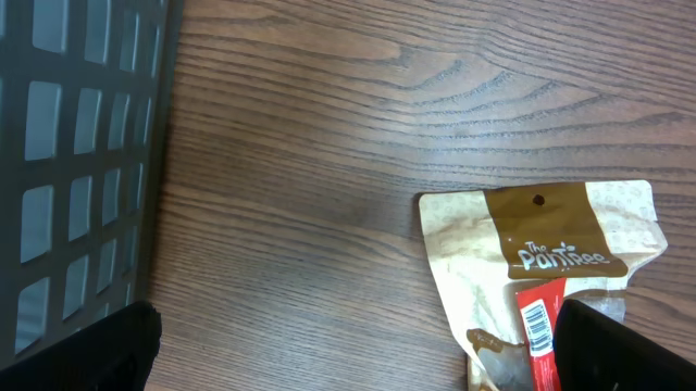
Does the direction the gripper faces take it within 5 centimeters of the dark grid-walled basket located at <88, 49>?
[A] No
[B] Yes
A
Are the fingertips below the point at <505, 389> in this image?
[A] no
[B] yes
A
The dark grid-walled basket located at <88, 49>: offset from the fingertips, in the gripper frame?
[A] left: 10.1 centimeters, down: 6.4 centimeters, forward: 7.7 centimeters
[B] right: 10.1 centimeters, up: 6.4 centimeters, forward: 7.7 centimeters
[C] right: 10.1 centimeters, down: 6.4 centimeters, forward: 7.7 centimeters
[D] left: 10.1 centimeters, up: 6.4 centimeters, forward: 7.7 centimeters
D
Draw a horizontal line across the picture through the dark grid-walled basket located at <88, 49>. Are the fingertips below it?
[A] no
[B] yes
B
